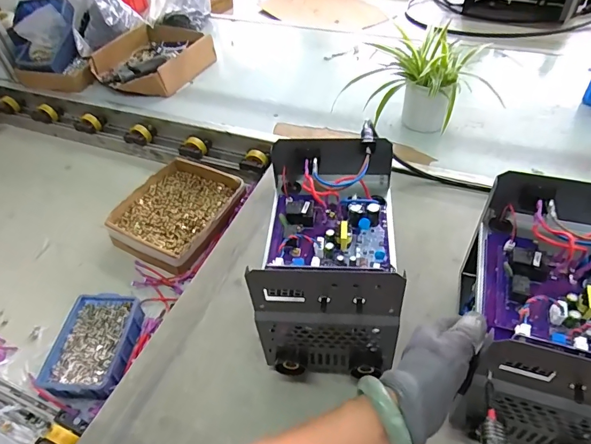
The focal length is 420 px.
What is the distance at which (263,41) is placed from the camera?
3.659 ft

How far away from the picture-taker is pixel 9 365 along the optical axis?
0.63 m

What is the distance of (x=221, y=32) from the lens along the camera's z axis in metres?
1.16

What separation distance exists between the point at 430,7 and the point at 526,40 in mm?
283

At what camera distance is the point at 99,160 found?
96.7cm

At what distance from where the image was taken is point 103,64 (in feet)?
3.37

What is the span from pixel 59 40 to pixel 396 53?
2.694 ft

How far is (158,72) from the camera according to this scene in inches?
36.50

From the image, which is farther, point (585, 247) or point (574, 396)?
point (585, 247)

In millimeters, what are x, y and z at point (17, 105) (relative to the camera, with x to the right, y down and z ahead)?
(-710, -299, 1068)

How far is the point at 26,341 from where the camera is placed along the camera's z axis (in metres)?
0.66

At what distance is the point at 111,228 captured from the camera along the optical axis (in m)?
0.76

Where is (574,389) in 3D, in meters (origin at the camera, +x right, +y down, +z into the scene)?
(0.225, 0.135, 0.337)

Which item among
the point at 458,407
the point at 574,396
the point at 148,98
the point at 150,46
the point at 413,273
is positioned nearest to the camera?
the point at 574,396

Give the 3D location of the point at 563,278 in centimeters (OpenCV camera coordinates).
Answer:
(26.8, 5.6, 41.8)

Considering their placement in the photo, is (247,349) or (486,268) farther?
(247,349)

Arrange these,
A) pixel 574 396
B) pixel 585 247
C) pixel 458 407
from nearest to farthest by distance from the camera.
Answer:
1. pixel 574 396
2. pixel 585 247
3. pixel 458 407

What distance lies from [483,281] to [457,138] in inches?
17.20

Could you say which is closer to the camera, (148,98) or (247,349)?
(247,349)

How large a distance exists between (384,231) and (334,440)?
0.757ft

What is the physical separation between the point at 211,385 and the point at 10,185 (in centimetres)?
67.7

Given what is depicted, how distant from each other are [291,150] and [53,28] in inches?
33.84

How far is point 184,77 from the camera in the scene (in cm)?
99.3
